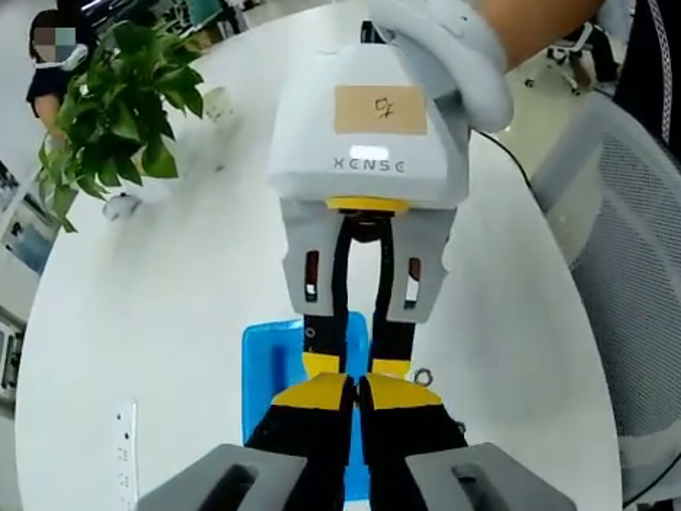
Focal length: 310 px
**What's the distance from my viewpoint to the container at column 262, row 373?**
0.290 m

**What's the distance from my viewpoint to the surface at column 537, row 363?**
0.243 m

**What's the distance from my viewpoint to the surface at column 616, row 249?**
0.246 m

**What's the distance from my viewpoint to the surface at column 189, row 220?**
0.481 m

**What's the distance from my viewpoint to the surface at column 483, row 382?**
0.252 m

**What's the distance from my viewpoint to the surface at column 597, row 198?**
0.267 m

